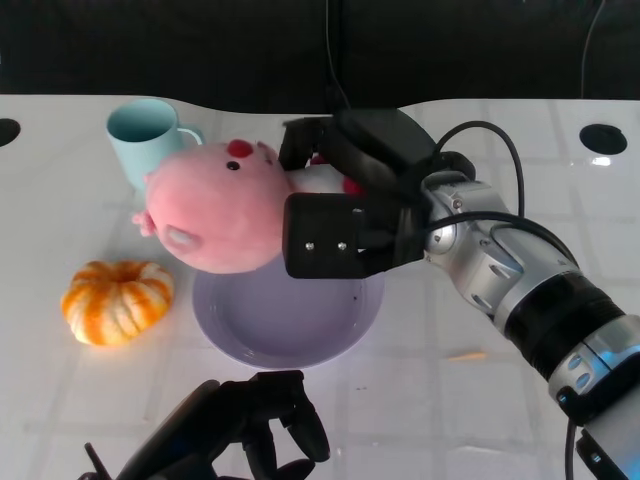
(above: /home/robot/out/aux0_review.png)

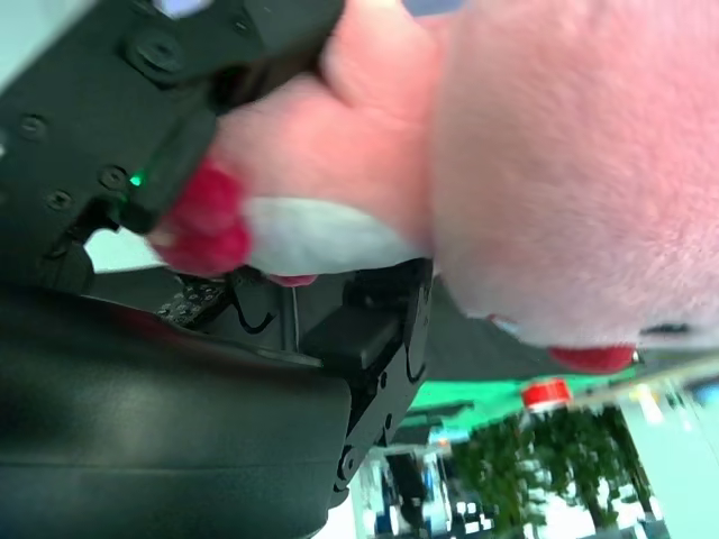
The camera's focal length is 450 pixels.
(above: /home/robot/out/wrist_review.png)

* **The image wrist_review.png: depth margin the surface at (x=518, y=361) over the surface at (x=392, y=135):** 85.2 cm
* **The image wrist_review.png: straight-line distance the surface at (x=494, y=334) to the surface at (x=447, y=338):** 11.7 cm
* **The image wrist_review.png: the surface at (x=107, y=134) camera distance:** 6.0 cm
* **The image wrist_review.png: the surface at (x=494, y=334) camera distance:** 94.8 cm
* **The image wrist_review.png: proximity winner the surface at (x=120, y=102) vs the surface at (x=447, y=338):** the surface at (x=120, y=102)
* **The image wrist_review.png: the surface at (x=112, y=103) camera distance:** 6.1 cm
